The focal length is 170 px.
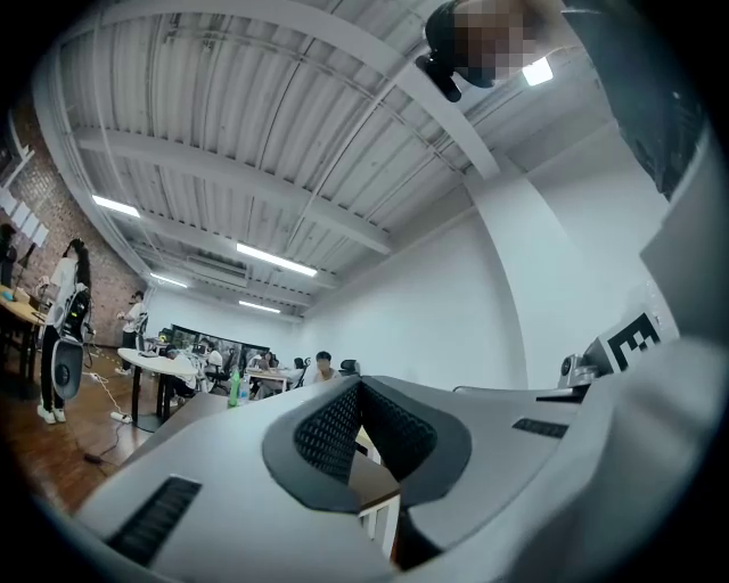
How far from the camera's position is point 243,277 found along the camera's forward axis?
11.642ft

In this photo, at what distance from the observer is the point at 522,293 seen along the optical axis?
98.5 cm

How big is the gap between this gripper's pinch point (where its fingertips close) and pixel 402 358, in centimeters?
219.3

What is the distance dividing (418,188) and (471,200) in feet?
2.112

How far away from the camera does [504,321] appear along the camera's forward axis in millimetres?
1270

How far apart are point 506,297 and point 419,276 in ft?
3.563

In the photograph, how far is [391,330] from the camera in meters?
2.378

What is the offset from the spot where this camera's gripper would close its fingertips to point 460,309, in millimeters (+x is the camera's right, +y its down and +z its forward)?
(1004, 136, 1534)

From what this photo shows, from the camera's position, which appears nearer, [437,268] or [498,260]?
[498,260]

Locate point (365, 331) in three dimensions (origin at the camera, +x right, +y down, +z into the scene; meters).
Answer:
(0.026, 0.688, 2.826)

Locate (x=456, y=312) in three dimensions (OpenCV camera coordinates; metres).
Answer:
(0.976, 0.228, 1.673)

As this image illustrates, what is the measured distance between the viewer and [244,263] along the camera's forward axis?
3.526 meters

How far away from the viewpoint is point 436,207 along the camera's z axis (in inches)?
79.57

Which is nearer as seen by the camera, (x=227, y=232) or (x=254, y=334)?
(x=227, y=232)

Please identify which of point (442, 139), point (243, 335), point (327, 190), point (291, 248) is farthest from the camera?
point (243, 335)

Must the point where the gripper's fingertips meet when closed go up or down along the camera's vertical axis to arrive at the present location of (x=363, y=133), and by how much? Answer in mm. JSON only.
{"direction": "up", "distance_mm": 1594}

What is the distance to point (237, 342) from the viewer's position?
461.6 centimetres

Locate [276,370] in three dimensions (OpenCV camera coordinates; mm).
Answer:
(-2012, 1843, 3508)

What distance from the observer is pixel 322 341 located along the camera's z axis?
3.999 m

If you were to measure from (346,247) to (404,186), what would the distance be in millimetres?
1499

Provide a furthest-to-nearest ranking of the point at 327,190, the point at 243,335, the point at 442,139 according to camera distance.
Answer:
the point at 243,335, the point at 327,190, the point at 442,139

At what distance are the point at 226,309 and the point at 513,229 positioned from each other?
21.645 feet

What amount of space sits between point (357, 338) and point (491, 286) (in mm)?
2215

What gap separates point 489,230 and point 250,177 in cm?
249.5

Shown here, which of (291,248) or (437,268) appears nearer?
(437,268)

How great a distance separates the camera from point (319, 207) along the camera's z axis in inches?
76.65

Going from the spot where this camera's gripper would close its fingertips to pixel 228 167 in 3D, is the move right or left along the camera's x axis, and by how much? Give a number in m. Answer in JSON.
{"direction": "left", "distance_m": 1.494}
